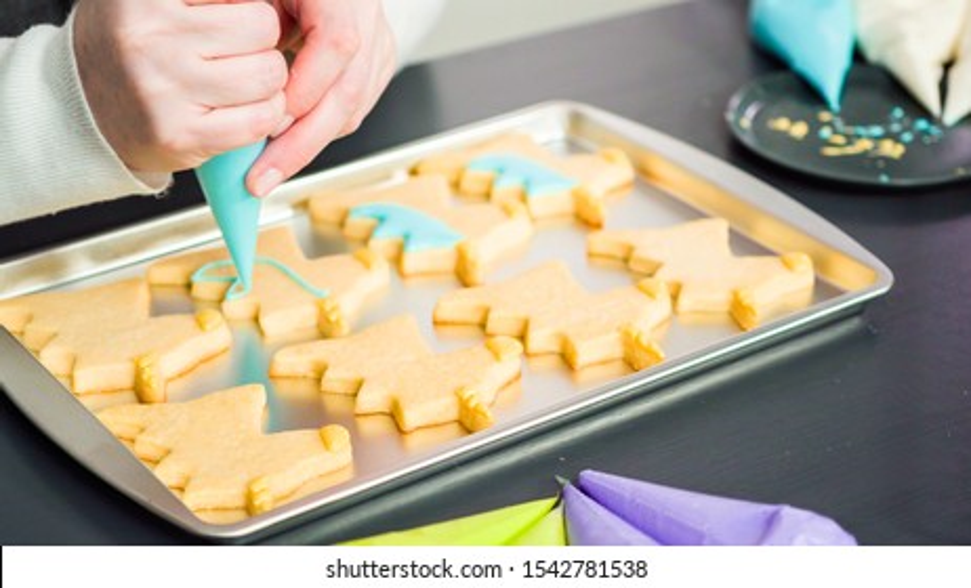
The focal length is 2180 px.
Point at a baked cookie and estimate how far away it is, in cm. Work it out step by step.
Position in the image: (225, 450)
Edges: (97, 416), (345, 467)
Size in pixels = sqrt((345 - 97)^2 + (467 - 416)^2) = 253 px
Actual size: about 10.1 cm
Distance from the camera = focal length * actual size / size in pixels = 2180 * 10.1 / 253 = 87.0 cm
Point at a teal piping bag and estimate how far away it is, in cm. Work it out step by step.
Position in the image: (234, 208)
Edges: (228, 152), (244, 295)
Size in pixels = sqrt((244 - 228)^2 + (295 - 152)^2) = 144 px
Actual size: about 6.3 cm
Distance from the camera = focal length * actual size / size in pixels = 2180 * 6.3 / 144 = 95.4 cm
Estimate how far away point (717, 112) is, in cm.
117.5
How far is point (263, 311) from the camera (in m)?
0.978
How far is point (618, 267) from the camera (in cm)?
101.8
